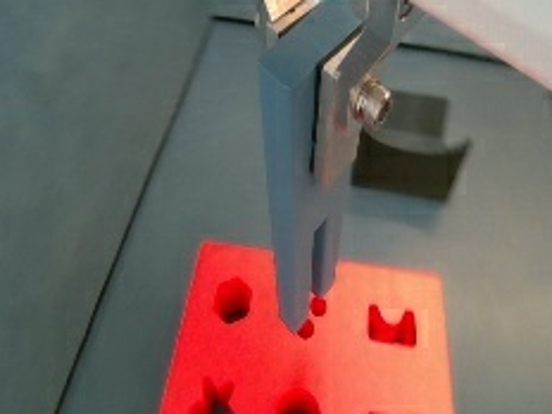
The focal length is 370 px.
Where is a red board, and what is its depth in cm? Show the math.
Position in the image: (367, 379)
Opposite edges: (167, 380), (450, 380)
Apparent size = 450 - 167 = 283 px
Real size ≈ 23.2 cm
Distance from the camera = focal length * real size / apparent size = 370 * 23.2 / 283 = 30.3 cm
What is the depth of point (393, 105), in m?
0.490
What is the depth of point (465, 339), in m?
0.374
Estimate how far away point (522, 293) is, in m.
0.397
